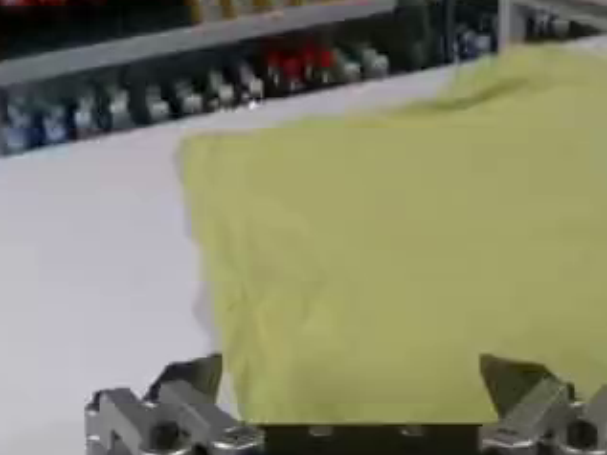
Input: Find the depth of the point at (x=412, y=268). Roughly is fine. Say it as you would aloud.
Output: Thirty-seven centimetres.
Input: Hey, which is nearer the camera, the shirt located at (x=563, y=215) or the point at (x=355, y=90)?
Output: The shirt located at (x=563, y=215).
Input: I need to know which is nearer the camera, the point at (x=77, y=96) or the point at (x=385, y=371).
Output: The point at (x=385, y=371).
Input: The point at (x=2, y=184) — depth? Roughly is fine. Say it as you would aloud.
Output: Fifty-five centimetres.
